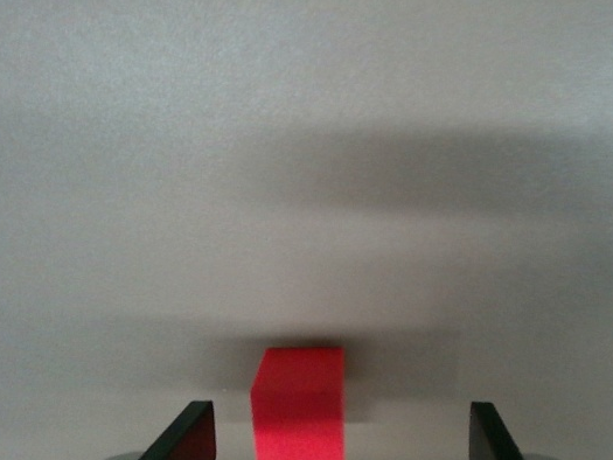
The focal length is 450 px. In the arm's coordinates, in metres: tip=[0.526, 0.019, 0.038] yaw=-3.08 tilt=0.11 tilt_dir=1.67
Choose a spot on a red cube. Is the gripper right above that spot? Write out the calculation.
Red cube: at (299, 384)
Going straight down, the gripper lands at: (342, 431)
Gap right in the image ≈ -0.016 m
Gap up in the image ≈ 0.016 m
Image right, in the arm's axes = (cos(yaw), sin(yaw)) = (cos(-3.08), sin(-3.08)) = (-0.998, -0.062)
Image up, in the arm's axes = (-sin(yaw), cos(yaw)) = (0.062, -0.998)
Move = gap right × image right + gap up × image up = -0.016 × (-0.998, -0.062) + 0.016 × (0.062, -0.998) = (0.017, -0.015) m
Target = tip + move = (0.526, 0.019) + (0.017, -0.015) = (0.543, 0.004) m
Length of the move = √(0.017² + (-0.015)²) = 0.023 m
Lined up (within 0.02 m)? 0.023 ≥ 0.02, so no
